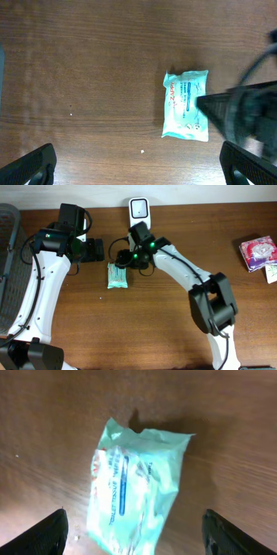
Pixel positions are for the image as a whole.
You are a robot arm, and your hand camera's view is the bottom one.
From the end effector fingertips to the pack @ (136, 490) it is 4 cm.
